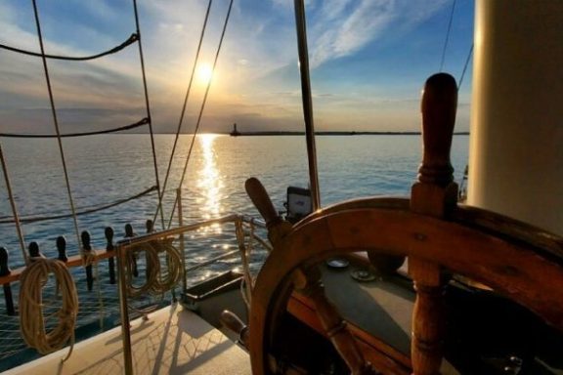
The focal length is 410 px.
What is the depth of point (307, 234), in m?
0.839
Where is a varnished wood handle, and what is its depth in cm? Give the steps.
Location: (438, 128)
Opposite edges: (435, 183), (441, 73)
Apparent size = sqrt((441 - 435)**2 + (183 - 73)**2) = 110 px
Actual size ~ 18.1 cm
Distance from the camera = focal length * actual size / apparent size = 410 * 18.1 / 110 = 67.5 cm
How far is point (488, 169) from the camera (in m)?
1.612
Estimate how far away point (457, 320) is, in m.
1.070
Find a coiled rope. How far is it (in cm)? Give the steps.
Location: (37, 305)
Opposite edges: (44, 258), (49, 352)
Apparent size = sqrt((49 - 44)**2 + (352 - 258)**2) = 94 px
Actual size ~ 41.3 cm
Distance from the camera = focal length * actual size / apparent size = 410 * 41.3 / 94 = 180.1 cm
